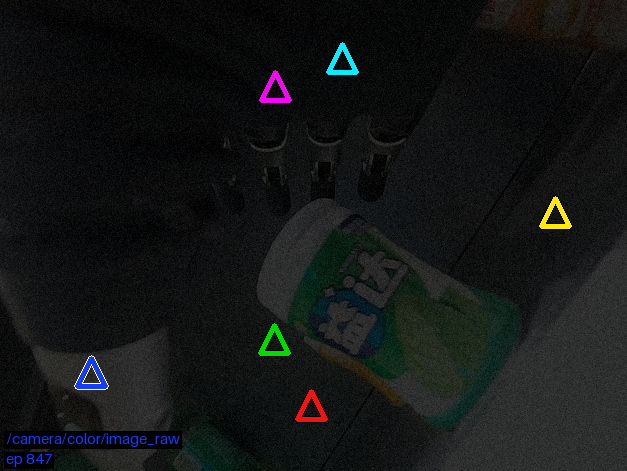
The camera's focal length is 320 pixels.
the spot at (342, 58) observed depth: 6.6 centimeters
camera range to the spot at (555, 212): 16.7 centimeters
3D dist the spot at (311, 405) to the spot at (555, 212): 31.2 centimeters
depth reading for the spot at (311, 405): 36.2 centimeters
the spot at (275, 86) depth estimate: 6.7 centimeters
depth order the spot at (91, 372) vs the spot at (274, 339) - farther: The spot at (274, 339)
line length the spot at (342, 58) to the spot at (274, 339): 35.3 centimeters
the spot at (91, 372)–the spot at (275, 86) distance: 6.7 centimeters
